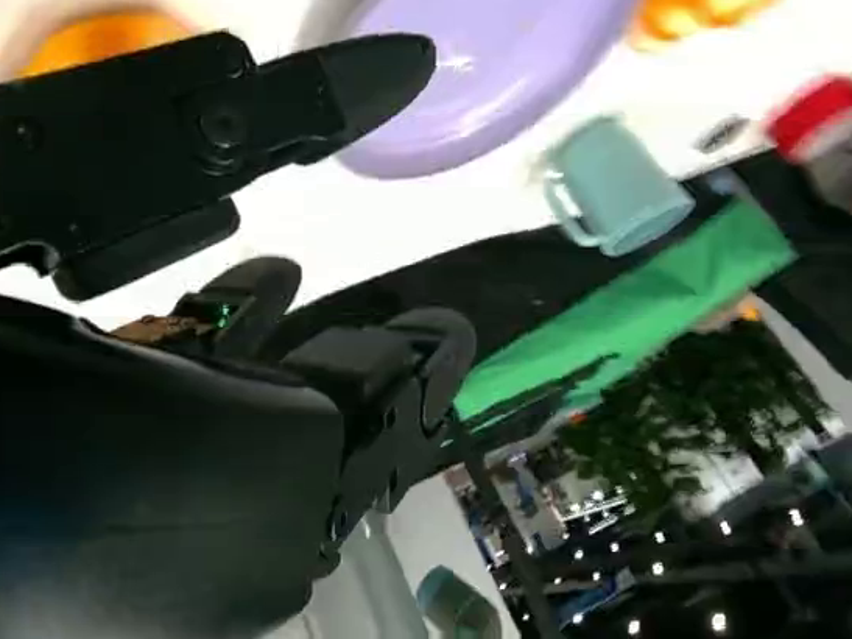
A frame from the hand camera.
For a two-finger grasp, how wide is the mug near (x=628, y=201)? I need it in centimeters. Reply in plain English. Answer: About 12.2cm across.
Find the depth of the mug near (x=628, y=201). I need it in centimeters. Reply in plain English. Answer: Estimated at 49.8cm.
